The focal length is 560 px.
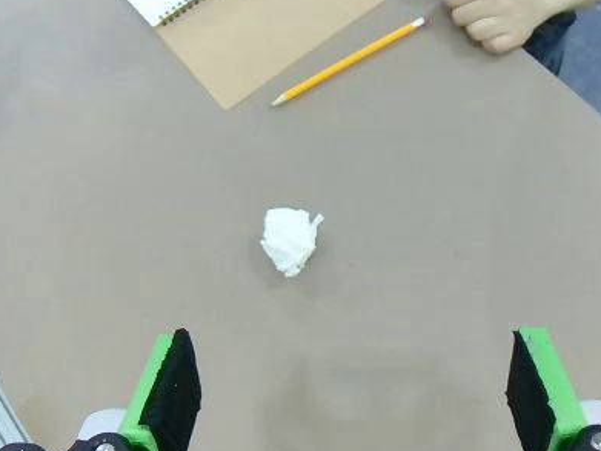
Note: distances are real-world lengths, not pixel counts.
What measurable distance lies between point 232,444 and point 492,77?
1.328 feet

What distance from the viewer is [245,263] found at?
47.0 cm

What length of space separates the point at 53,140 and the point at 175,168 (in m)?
0.145

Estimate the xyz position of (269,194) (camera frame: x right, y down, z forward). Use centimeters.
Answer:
(-2.7, -2.7, 48.8)

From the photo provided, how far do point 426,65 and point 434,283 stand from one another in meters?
0.215

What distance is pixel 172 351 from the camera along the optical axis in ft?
0.418

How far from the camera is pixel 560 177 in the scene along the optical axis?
0.464 m

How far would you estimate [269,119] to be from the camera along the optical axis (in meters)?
0.512

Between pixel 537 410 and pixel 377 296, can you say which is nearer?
pixel 537 410

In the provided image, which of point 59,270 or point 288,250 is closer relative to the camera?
point 288,250

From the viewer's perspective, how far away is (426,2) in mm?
541

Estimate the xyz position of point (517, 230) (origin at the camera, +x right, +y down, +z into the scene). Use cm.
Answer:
(18.4, 0.5, 45.3)

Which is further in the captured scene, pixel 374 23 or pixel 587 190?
pixel 374 23

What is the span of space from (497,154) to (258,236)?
8.78 inches

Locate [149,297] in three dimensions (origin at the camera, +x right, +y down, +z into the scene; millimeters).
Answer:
(-130, 63, 469)

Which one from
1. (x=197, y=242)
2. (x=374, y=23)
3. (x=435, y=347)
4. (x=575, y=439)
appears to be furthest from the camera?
(x=374, y=23)

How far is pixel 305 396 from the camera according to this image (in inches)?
16.91

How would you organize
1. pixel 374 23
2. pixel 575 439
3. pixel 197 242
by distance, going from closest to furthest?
pixel 575 439
pixel 197 242
pixel 374 23

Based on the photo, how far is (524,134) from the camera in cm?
48.1

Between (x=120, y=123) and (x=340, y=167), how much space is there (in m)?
0.222

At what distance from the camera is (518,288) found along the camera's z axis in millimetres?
437

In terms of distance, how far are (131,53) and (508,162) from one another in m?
0.396

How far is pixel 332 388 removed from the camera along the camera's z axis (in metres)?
0.429
